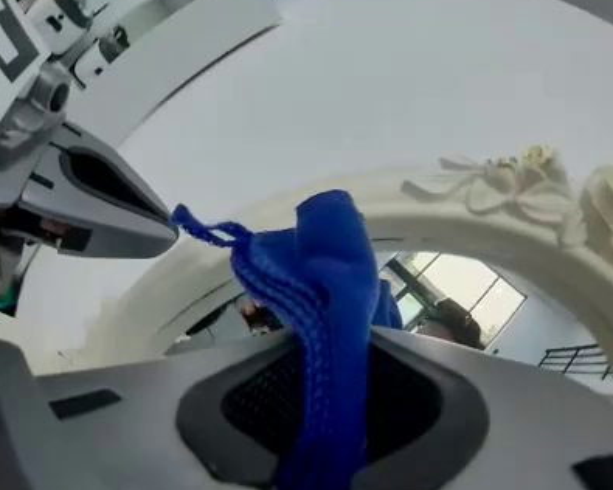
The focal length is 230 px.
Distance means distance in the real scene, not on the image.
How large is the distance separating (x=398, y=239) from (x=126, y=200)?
0.655 ft

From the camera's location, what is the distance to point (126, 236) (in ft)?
0.40

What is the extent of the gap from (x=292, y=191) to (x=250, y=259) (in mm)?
95

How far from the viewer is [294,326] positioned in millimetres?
96

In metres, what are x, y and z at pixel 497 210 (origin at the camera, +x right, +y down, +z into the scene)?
(0.115, -0.018, 0.113)

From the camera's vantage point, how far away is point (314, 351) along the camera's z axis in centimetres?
8.9

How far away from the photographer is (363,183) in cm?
16.4

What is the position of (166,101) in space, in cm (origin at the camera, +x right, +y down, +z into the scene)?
(-54.8, -51.4, 73.3)

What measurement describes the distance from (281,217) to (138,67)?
939 millimetres

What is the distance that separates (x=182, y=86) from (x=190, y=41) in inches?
6.75

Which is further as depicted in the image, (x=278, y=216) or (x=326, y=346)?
(x=278, y=216)

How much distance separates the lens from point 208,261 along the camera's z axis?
199mm

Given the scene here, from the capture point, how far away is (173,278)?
0.685 feet

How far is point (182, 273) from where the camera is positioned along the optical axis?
0.21 meters

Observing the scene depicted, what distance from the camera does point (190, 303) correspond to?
0.22m

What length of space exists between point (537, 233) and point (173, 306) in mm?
295

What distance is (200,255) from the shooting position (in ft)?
0.67

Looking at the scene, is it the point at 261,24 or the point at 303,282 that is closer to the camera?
the point at 303,282

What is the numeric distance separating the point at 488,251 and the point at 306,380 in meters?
0.14

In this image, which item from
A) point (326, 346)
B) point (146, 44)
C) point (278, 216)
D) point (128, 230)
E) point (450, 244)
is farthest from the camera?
point (146, 44)

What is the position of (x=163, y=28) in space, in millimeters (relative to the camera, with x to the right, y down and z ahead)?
(-534, -713, 556)

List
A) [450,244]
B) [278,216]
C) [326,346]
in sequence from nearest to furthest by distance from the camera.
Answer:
[326,346] → [450,244] → [278,216]

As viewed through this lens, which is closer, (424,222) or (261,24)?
(424,222)
